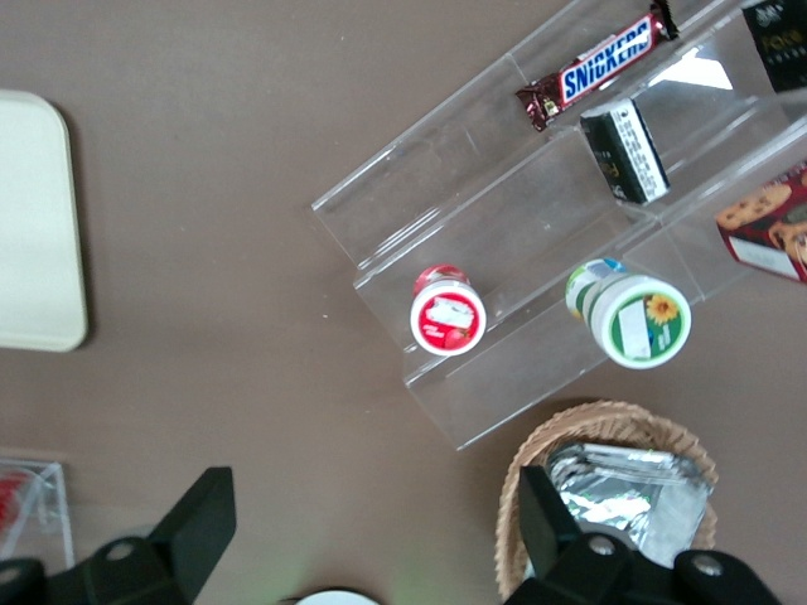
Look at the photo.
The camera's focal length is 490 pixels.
Question: Q: in the gripper's frame, how should the end effector translate to align with the green gum at pixel x=642, y=319? Give it in centimeters. No need to be exact.
Answer: Right by 15 cm, up by 3 cm.

Question: Q: in the gripper's frame, how should the end effector translate to align with the red-lidded bottle at pixel x=448, y=311? Give it in centimeters. No need to be exact.
Answer: Right by 4 cm, up by 2 cm.

Question: What distance separates the red-lidded bottle at pixel x=448, y=311 from the camera? Give it in centimeters. No need to be exact.
Answer: 35 cm.

Question: Along the line the hand is pointing, how far ahead of the fingertips does the green gum at pixel x=642, y=319 lie? Give it in centimeters. No need to be exact.
Answer: 14 cm.

